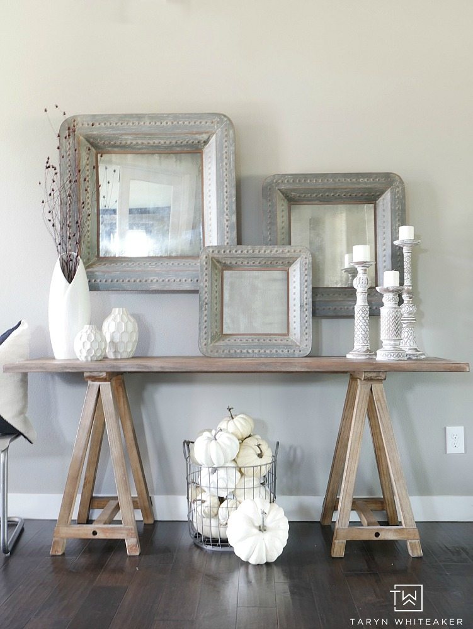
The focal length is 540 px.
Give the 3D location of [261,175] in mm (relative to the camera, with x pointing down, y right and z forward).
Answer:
(-558, 101, 2148)

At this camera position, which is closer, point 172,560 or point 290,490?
point 172,560

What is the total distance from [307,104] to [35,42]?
1127mm

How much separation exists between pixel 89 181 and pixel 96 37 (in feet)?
1.96

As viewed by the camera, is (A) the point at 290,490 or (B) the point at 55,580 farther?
(A) the point at 290,490

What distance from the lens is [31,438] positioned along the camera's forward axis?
6.42 feet

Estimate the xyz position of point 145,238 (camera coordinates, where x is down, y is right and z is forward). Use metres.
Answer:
(-0.30, -0.36, 2.12)

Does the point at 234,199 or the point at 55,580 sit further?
the point at 234,199

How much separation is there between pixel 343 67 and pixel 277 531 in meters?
1.76

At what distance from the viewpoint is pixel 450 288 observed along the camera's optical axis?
84.1 inches

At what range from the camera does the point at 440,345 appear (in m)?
2.14

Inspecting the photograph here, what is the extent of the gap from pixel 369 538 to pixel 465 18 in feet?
6.57

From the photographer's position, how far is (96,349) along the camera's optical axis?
1.85 m

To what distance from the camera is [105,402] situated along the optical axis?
185 cm

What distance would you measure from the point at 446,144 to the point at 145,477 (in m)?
1.80

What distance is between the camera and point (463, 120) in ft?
7.00

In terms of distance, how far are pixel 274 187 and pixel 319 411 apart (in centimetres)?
90

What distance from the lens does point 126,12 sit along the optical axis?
2164mm

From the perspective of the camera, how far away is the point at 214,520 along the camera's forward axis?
1874 millimetres

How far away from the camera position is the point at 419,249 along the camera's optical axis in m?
2.13

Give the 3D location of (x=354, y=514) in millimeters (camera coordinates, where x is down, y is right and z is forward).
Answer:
(807, 475, 2166)
